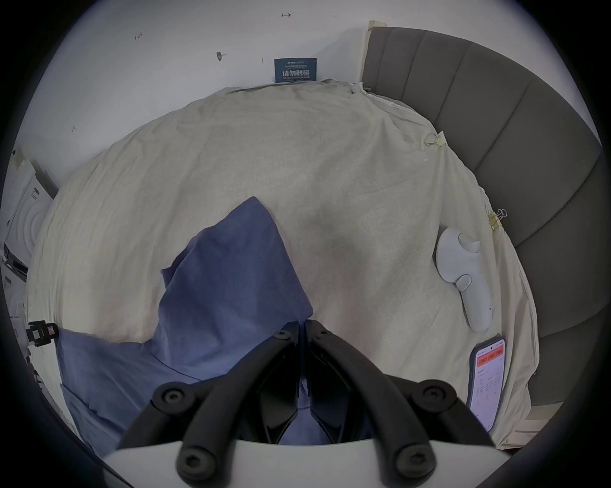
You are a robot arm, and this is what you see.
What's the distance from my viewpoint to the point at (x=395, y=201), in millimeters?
~208 millimeters

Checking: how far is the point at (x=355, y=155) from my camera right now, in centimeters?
~24.7 centimeters

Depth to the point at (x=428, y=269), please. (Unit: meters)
~0.172 meters

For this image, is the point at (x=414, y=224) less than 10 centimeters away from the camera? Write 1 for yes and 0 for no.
0

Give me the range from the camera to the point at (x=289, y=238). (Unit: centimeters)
~18.8 centimeters

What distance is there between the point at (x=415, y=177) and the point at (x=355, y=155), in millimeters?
~98 millimeters

